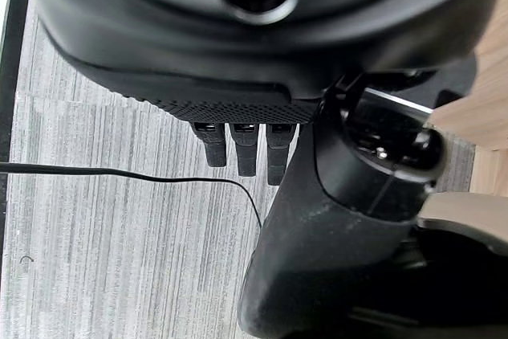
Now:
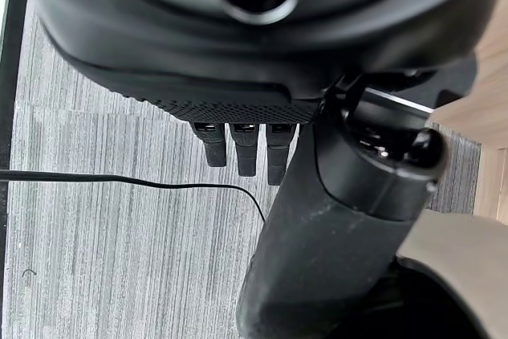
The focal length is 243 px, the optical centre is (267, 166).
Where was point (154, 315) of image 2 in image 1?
[147, 304]
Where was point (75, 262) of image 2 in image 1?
[71, 250]
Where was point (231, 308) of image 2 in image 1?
[222, 300]
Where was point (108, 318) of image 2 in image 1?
[102, 306]
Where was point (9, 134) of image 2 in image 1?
[9, 124]
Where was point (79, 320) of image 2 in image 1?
[74, 307]
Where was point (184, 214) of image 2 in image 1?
[178, 207]
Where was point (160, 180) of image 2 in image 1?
[156, 173]
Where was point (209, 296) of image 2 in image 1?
[201, 287]
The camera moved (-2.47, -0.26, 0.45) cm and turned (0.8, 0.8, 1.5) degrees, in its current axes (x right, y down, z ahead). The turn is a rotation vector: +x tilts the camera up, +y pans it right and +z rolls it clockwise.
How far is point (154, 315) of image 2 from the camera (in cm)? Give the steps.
Same point in image 1: (147, 304)
Lens distortion: small
With the camera's turn undone = (147, 304) rotated by (-0.8, -0.8, -1.5) degrees = (146, 313)
Disparity in x = 146 - 154 = -8 px, too small to triangulate
Depth ≈ 63.9 cm
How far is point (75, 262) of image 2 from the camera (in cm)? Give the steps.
Same point in image 1: (71, 250)
Lens distortion: small
With the camera's turn undone = (71, 250) rotated by (-0.8, -0.8, -1.5) degrees = (67, 260)
Disparity in x = 67 - 75 = -8 px, too small to triangulate
Depth ≈ 64.1 cm
